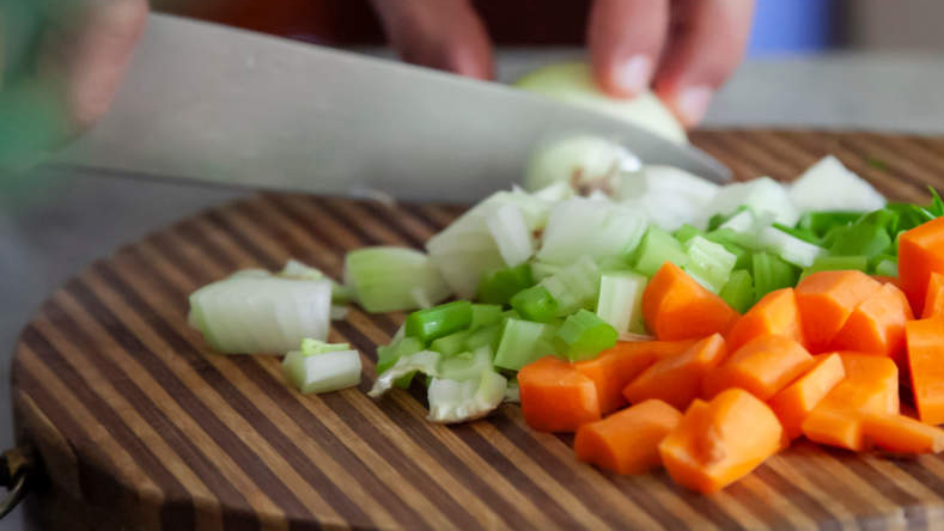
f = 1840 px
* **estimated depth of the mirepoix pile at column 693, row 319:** 43 cm.
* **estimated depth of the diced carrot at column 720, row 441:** 38 cm.
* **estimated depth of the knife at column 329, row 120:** 54 cm.
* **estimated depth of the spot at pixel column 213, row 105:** 52 cm.
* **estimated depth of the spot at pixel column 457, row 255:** 49 cm.
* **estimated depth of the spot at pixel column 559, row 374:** 42 cm.
